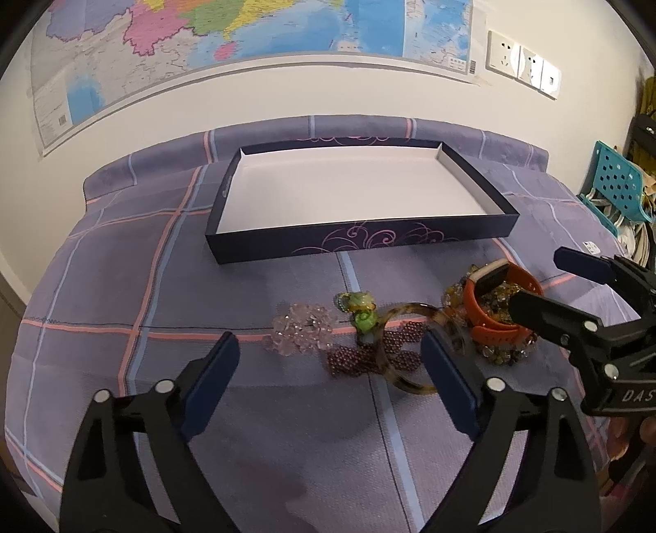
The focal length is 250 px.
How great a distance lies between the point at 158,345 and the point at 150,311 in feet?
0.112

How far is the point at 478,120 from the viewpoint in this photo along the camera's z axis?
0.377 metres

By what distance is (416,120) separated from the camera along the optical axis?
1.206ft

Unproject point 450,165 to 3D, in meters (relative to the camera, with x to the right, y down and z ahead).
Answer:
(0.175, -0.143, 0.314)

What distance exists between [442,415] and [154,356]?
0.190 m

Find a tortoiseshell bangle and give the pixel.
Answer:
(390,361)

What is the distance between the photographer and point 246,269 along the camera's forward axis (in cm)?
19.4

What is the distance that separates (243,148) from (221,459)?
335 millimetres

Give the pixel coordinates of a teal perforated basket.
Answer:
(615, 184)

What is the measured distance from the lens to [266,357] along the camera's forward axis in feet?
0.474

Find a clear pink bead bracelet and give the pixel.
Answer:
(303, 334)

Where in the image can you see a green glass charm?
(364,316)

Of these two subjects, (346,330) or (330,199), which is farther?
(330,199)

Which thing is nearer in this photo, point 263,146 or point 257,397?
point 257,397

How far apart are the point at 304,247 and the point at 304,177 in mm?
128

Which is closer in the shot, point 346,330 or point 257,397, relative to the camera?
point 257,397

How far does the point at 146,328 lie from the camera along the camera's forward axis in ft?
0.493

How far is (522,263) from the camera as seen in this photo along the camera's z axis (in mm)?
200

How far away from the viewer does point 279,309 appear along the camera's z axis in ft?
0.556

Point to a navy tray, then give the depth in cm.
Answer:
(361,245), 20.6 cm

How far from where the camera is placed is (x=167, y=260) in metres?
0.197

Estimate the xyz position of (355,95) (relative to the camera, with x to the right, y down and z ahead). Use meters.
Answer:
(0.041, -0.275, 0.342)
